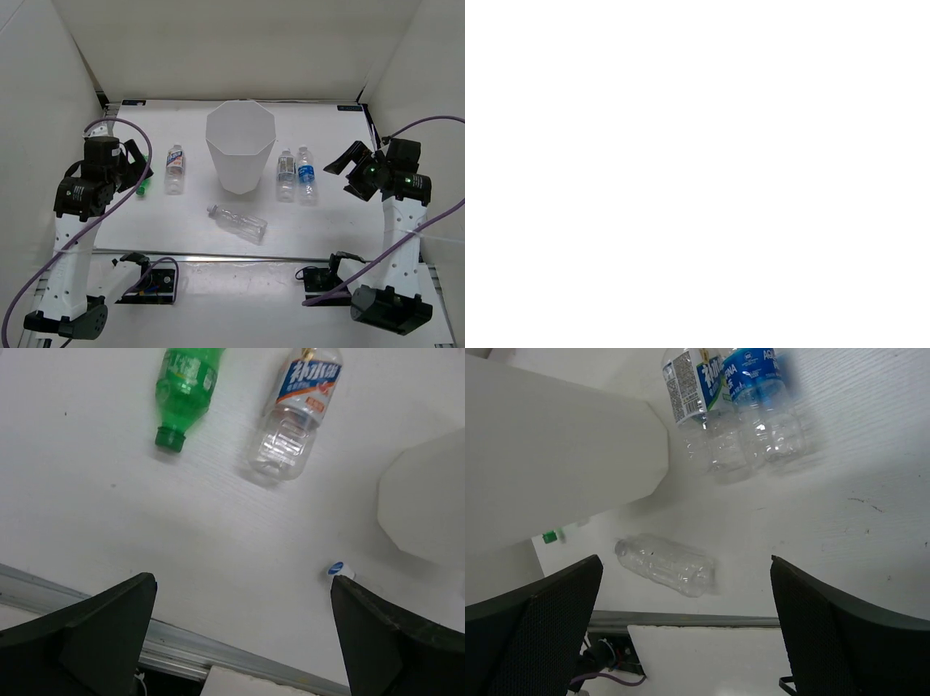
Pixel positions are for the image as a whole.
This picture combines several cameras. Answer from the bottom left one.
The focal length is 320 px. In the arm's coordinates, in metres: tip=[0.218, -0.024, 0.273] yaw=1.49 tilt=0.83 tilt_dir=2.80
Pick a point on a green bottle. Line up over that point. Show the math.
Green bottle: pixel (185, 388)
Where the gripper would land: (193, 539)
Offset right in the image ~ -0.012 m
Offset up in the image ~ 0.164 m
Image right, in the arm's axes = (cos(yaw), sin(yaw)) = (cos(1.49), sin(1.49)) = (0.081, 0.997)
Image up, in the arm's axes = (-sin(yaw), cos(yaw)) = (-0.997, 0.081)
Move = offset right * image right + offset up * image up = -0.012 * (0.081, 0.997) + 0.164 * (-0.997, 0.081) = (-0.164, 0.001) m
Goal = tip + move = (0.218, -0.024) + (-0.164, 0.001) = (0.054, -0.023) m
Distance to move = sqrt((-0.164)**2 + 0.001**2) = 0.164 m
Lined up before the move (within 0.02 m)? 0.164 >= 0.02, so no
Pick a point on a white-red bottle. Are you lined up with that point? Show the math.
White-red bottle: pixel (296, 417)
Where the gripper would land: (193, 539)
Offset right in the image ~ 0.113 m
Offset up in the image ~ 0.144 m
Image right, in the arm's axes = (cos(yaw), sin(yaw)) = (cos(1.49), sin(1.49)) = (0.081, 0.997)
Image up, in the arm's axes = (-sin(yaw), cos(yaw)) = (-0.997, 0.081)
Move = offset right * image right + offset up * image up = 0.113 * (0.081, 0.997) + 0.144 * (-0.997, 0.081) = (-0.134, 0.124) m
Goal = tip + move = (0.218, -0.024) + (-0.134, 0.124) = (0.084, 0.100) m
Distance to move = sqrt((-0.134)**2 + 0.124**2) = 0.183 m
Lined up (within 0.02 m)? 0.183 >= 0.02, so no
